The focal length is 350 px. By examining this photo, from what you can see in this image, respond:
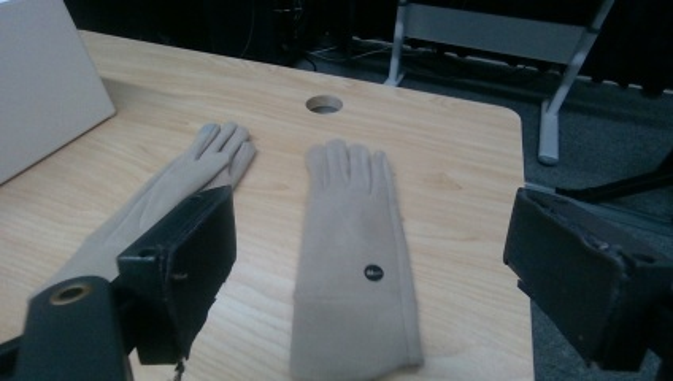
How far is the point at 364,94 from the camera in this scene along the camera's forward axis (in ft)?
1.599

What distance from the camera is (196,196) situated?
8.8 cm

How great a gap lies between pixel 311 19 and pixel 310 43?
0.128 metres

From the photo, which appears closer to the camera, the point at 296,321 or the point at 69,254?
the point at 296,321

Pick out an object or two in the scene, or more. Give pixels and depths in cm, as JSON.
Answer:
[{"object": "white open box", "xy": [38, 88], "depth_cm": 34.5}]

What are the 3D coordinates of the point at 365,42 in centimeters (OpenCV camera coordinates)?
(17.7, -87.7, 203.9)

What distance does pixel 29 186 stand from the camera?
33.7 centimetres

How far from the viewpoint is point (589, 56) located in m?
1.786

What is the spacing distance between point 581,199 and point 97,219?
1373mm

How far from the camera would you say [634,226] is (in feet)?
3.650

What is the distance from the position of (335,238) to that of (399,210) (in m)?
0.077

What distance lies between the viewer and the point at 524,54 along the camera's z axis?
1485 millimetres

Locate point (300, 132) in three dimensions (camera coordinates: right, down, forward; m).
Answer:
(-0.042, -0.069, 0.415)

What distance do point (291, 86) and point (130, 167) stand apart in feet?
0.786

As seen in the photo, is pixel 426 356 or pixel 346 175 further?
pixel 346 175

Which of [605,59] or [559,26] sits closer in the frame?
[559,26]

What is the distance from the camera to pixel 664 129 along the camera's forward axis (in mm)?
1564

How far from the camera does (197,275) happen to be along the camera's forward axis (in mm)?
73
